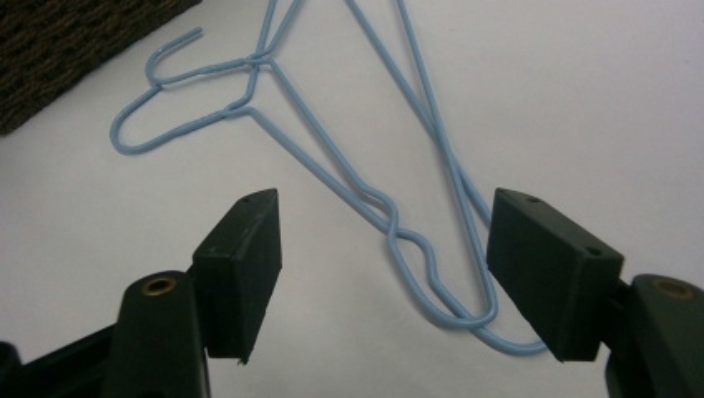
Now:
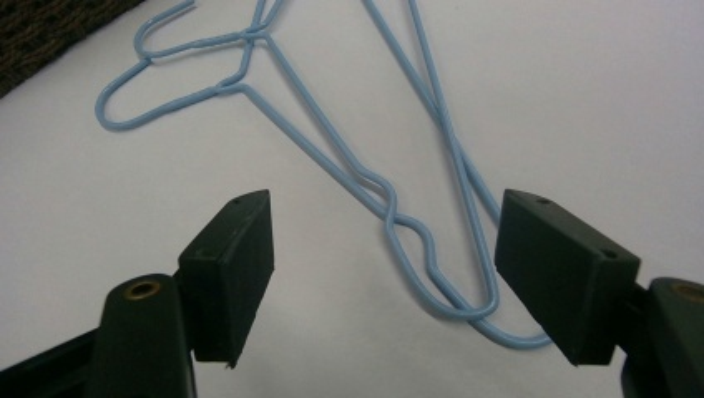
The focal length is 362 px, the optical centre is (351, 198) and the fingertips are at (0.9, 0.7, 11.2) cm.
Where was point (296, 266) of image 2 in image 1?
[303, 279]
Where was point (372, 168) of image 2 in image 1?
[374, 184]
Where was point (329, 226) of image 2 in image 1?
[334, 241]
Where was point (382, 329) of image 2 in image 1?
[387, 339]
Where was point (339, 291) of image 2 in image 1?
[345, 303]
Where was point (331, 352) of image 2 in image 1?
[338, 362]
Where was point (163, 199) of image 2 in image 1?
[175, 218]
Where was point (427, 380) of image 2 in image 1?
[431, 388]
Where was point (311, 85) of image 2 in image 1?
[314, 107]
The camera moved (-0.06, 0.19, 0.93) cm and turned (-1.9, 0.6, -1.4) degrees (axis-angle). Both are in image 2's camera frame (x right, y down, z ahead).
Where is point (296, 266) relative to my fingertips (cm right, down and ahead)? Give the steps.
Same point in image 1: (303, 279)
Lens distortion: small
Corrected for the turn = (303, 279) rotated by (1.9, -0.6, 1.4) degrees = (298, 265)
Disparity in x = 298 - 296 = 2 px, too small to triangulate
Estimated depth ~ 17.7 cm
Right of the camera = (x - centre x) * depth / focal length = (296 - 351) * 17.7 / 362 = -2.7 cm
Down from the camera = (y - centre y) * depth / focal length = (266 - 198) * 17.7 / 362 = 3.3 cm
Offset = (right, down, depth) - fingertips = (-2.7, 3.3, 17.7) - (0.9, 0.7, 11.2) = (-3.6, 2.6, 6.5) cm
Between the fingers? no
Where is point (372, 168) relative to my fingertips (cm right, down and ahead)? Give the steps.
Same point in image 1: (374, 184)
Lens distortion: small
Corrected for the turn = (374, 184) rotated by (1.9, -0.6, 1.4) degrees = (371, 172)
Disparity in y = 172 - 168 = 4 px, too small to triangulate
Estimated depth ~ 19.4 cm
Right of the camera = (x - centre x) * depth / focal length = (372 - 351) * 19.4 / 362 = 1.1 cm
Down from the camera = (y - centre y) * depth / focal length = (168 - 198) * 19.4 / 362 = -1.6 cm
Offset = (right, down, depth) - fingertips = (1.1, -1.6, 19.4) - (0.9, 0.7, 11.2) = (0.2, -2.3, 8.2) cm
Between the fingers? no
